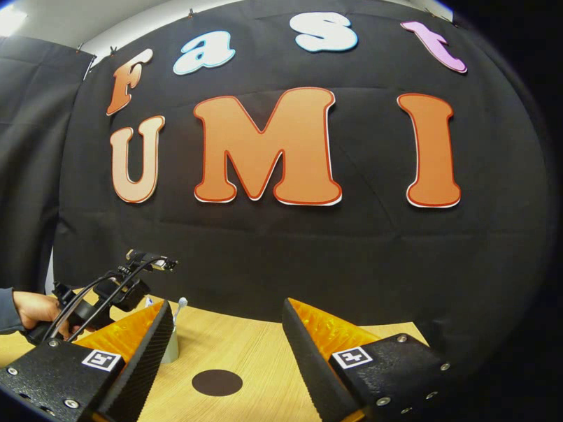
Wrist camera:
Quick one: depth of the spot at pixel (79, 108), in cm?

Around 62.5 centimeters.

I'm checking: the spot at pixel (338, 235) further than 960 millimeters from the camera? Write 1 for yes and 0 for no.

0

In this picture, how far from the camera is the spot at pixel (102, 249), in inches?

Around 26.4 inches.

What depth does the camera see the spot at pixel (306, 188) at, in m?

Around 0.472 meters.

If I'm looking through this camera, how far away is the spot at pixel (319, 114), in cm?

Around 44.9 centimeters.

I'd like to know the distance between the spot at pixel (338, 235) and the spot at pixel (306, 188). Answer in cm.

Around 13.2 centimeters.

